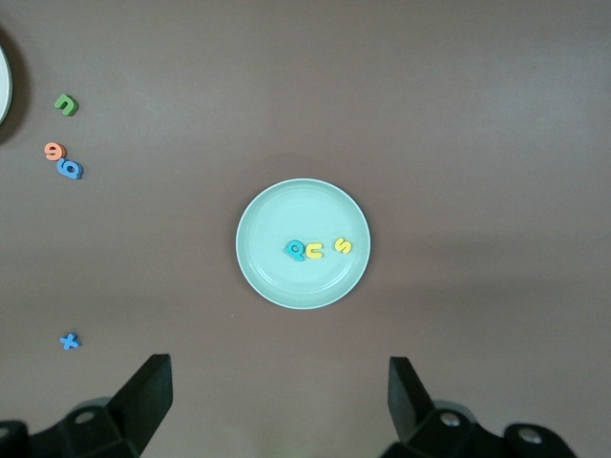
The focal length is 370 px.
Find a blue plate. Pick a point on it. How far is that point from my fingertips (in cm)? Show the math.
Where the fingertips would meet: at (283, 364), depth ≈ 16.4 cm
Blue plate: at (300, 214), depth ≈ 55.6 cm
Ahead = object depth − fingertip depth = 55.6 − 16.4 = 39.2 cm
Right of the fingertips ≈ -0.1 cm
Down from the fingertips ≈ -8.4 cm
Total distance = √(ahead² + right² + down²) = √(39.2² + (-0.1)² + (-8.4)²) = 40.1 cm
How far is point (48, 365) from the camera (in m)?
0.613
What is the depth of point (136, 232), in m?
0.569
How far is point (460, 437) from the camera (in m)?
0.097
